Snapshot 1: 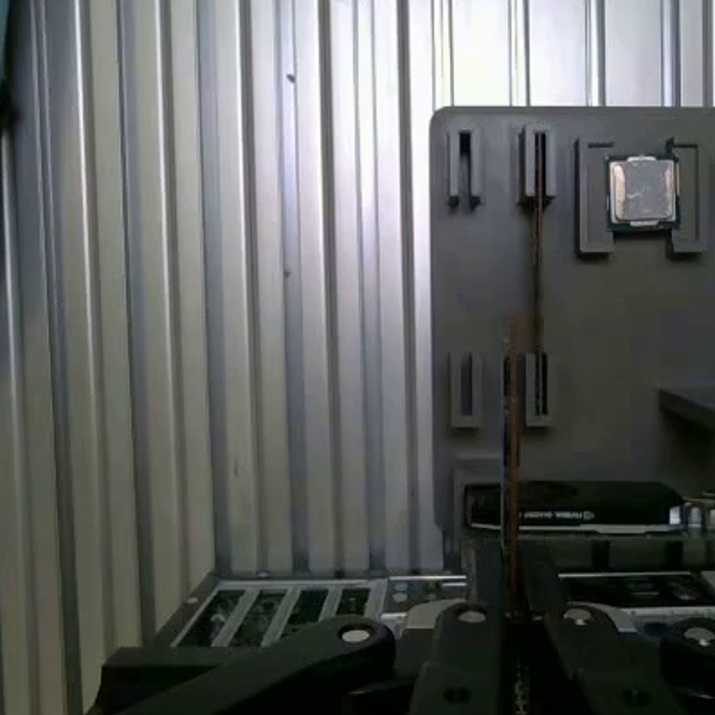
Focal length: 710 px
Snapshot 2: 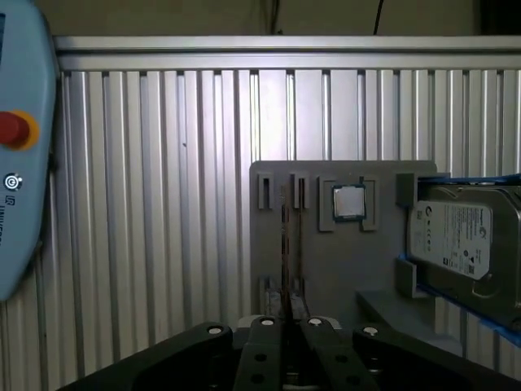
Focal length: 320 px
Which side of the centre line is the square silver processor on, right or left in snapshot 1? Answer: right
